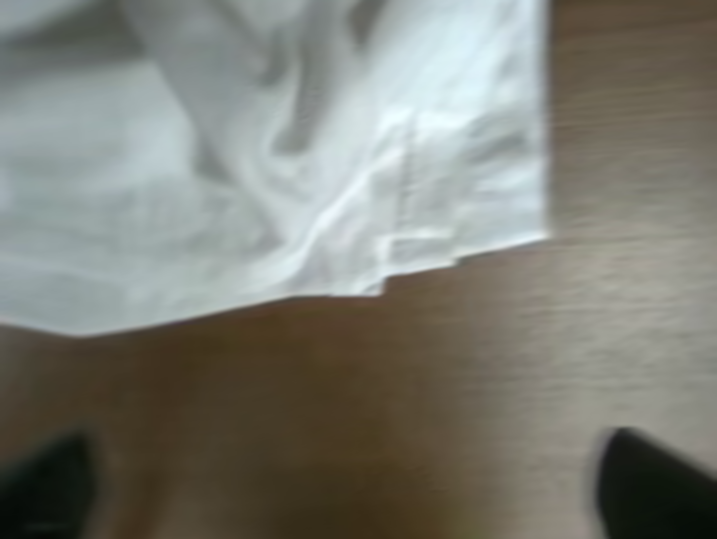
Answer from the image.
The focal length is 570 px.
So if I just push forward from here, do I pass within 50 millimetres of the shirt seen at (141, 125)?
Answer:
no
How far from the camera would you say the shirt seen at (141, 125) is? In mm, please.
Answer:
191 millimetres
